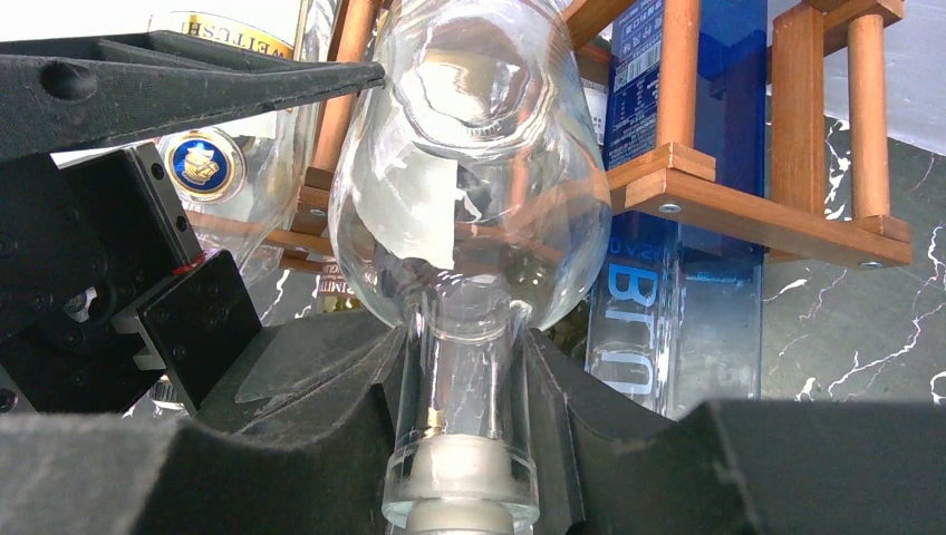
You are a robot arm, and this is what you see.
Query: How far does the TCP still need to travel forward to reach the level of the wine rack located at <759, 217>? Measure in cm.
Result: Estimated 3.9 centimetres.
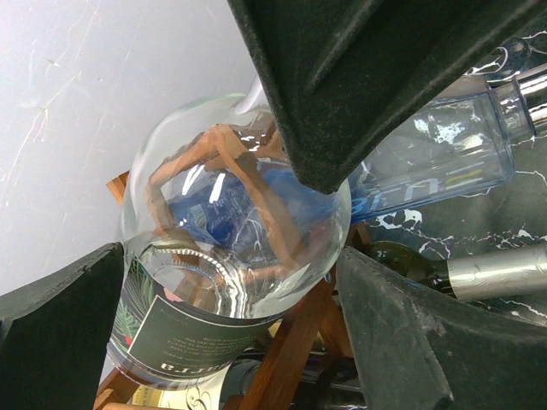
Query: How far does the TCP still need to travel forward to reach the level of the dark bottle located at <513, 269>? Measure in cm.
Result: Estimated 2.9 centimetres.
